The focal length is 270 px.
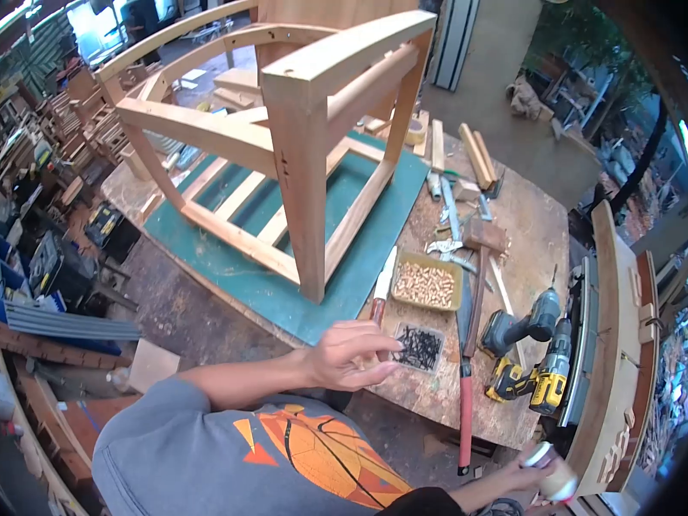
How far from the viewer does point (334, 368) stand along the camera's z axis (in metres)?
0.284

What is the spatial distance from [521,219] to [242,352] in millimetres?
1488

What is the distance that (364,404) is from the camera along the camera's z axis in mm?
1242

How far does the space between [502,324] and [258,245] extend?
1.972 ft

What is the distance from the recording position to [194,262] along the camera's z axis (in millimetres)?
605

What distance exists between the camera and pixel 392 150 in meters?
0.630

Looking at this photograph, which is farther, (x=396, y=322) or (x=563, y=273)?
(x=563, y=273)

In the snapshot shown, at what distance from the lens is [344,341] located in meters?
0.285

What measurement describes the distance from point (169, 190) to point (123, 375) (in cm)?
126.1

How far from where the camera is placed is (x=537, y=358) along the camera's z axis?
0.573 meters

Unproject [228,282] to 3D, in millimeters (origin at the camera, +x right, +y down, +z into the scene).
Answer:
(-275, 60, 591)

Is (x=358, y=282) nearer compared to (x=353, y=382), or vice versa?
(x=353, y=382)

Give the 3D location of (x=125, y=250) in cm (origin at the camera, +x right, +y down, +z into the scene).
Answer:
(-163.5, -4.4, 148.7)

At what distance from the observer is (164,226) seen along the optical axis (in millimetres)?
638

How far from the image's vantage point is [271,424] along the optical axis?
21.8 centimetres

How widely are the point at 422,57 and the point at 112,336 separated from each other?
2084 mm

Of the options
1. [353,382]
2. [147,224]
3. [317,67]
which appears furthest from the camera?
[147,224]

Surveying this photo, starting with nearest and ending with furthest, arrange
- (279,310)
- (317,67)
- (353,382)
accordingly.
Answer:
(317,67)
(353,382)
(279,310)

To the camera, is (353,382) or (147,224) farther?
(147,224)

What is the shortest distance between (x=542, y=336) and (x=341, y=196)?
61.0cm

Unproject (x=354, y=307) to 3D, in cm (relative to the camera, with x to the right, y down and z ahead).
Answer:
(2.3, 11.1, 58.5)

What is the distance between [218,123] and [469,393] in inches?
28.21

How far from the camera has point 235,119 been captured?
229 millimetres
